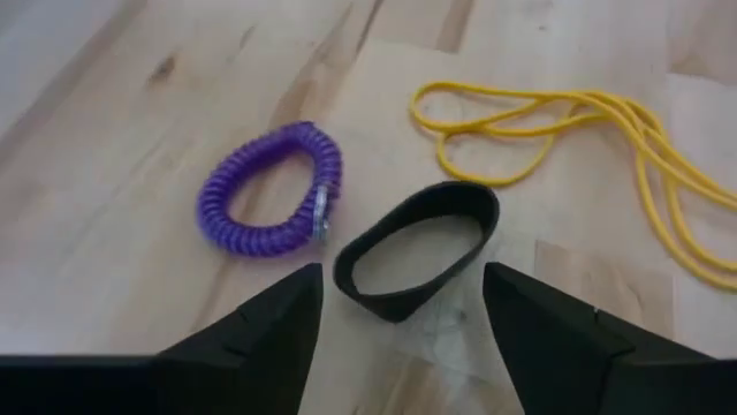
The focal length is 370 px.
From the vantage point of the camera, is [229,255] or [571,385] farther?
[229,255]

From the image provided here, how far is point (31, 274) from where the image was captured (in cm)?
13.0

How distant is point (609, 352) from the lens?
0.06 meters

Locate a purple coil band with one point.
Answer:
(271, 206)

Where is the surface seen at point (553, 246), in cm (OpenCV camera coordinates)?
(6.1, 1.2, 12.5)

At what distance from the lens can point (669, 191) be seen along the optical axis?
13.1 cm

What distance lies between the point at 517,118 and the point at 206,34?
149mm

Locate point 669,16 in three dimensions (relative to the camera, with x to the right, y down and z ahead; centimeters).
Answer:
(13.7, -8.9, 16.9)

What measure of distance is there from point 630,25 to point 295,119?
157 mm

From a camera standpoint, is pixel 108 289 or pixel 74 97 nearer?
pixel 108 289

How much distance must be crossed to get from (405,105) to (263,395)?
12.3 centimetres

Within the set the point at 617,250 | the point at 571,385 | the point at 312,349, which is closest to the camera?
the point at 571,385

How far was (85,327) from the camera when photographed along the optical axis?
12.1 centimetres

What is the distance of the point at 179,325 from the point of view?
12.0 cm

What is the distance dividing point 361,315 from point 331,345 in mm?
13

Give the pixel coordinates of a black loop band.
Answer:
(417, 247)

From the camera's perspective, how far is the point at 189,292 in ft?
0.41

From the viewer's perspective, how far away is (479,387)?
108 mm

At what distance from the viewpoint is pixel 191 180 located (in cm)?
14.3
